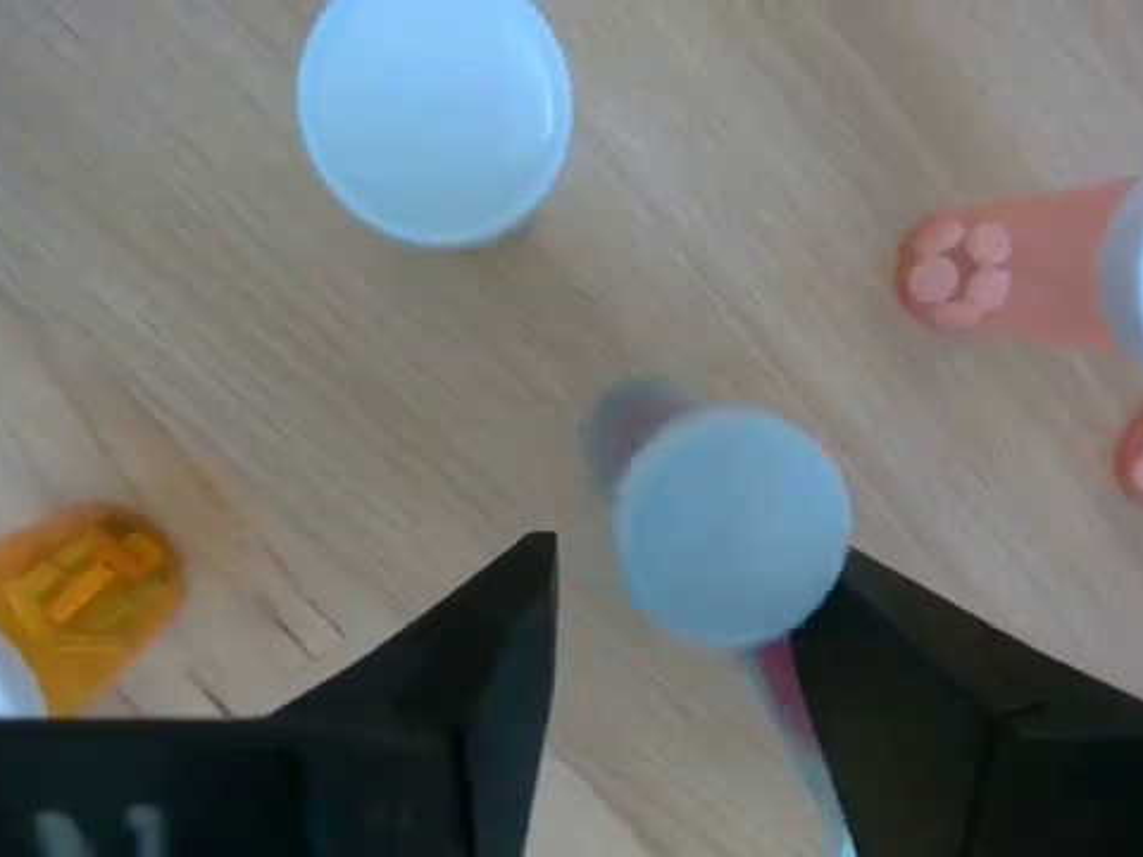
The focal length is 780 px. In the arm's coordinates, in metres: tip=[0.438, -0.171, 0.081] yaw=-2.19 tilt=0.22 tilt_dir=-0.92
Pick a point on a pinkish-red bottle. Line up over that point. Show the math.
Pinkish-red bottle: at (732, 524)
Spot straight below the gripper: (674, 563)
Error right in the image ~ 0.002 m
Error up in the image ~ 0.010 m
Image right, in the arm's axes = (cos(yaw), sin(yaw)) = (cos(-2.19), sin(-2.19)) = (-0.580, -0.814)
Image up, in the arm's axes = (-sin(yaw), cos(yaw)) = (0.814, -0.580)
Move = error right * image right + error up * image up = 0.002 * (-0.580, -0.814) + 0.010 * (0.814, -0.580) = (0.007, -0.007) m
Target = tip + move = (0.438, -0.171) + (0.007, -0.007) = (0.445, -0.178) m
Distance to move = sqrt(0.007**2 + (-0.007)**2) = 0.010 m
Lined up to begin with (within 0.02 m)? 0.010 < 0.02, so yes
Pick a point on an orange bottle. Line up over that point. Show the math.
Orange bottle: at (46, 584)
Spot straight below the gripper: (674, 563)
Error right in the image ~ -0.119 m
Error up in the image ~ -0.020 m
Image right, in the arm's axes = (cos(yaw), sin(yaw)) = (cos(-2.19), sin(-2.19)) = (-0.580, -0.814)
Image up, in the arm's axes = (-sin(yaw), cos(yaw)) = (0.814, -0.580)
Move = error right * image right + error up * image up = -0.119 * (-0.580, -0.814) + (-0.020) * (0.814, -0.580) = (0.053, 0.108) m
Target = tip + move = (0.438, -0.171) + (0.053, 0.108) = (0.491, -0.063) m
Distance to move = sqrt(0.053**2 + 0.108**2) = 0.120 m
Lined up to begin with (within 0.02 m)? 0.120 >= 0.02, so no
